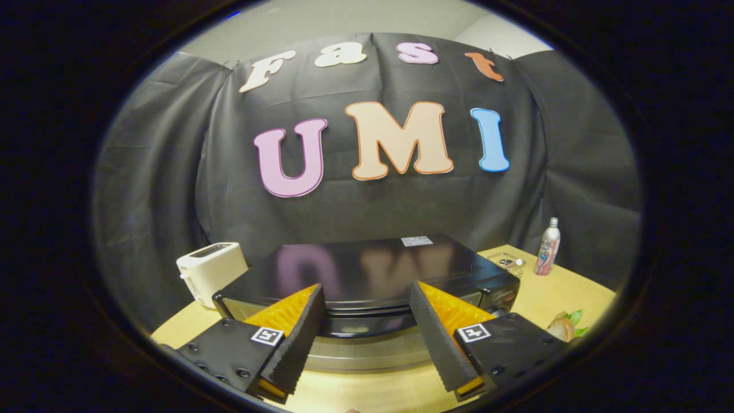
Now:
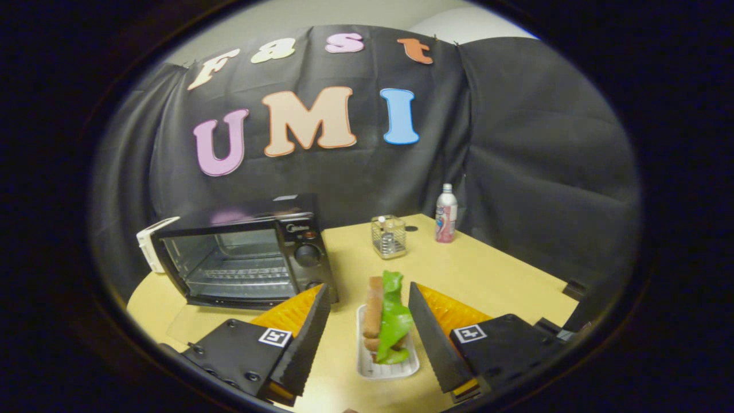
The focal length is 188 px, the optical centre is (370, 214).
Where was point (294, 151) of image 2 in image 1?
[387, 175]
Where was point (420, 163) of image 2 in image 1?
[511, 192]
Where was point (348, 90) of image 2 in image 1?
[440, 108]
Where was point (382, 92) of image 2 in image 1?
[472, 111]
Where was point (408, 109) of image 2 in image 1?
[497, 132]
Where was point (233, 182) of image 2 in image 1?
[307, 205]
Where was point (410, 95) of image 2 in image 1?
[497, 117]
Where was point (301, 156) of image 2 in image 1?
[393, 181]
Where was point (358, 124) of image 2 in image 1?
[452, 147]
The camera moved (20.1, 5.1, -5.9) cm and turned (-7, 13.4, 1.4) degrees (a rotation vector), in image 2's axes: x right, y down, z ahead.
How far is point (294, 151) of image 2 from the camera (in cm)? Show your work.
In image 1: (387, 175)
Lens distortion: too large to triangulate
Depth ≈ 62.2 cm
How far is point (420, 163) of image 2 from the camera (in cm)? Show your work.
In image 1: (511, 192)
Lens distortion: too large to triangulate
Depth ≈ 75.9 cm
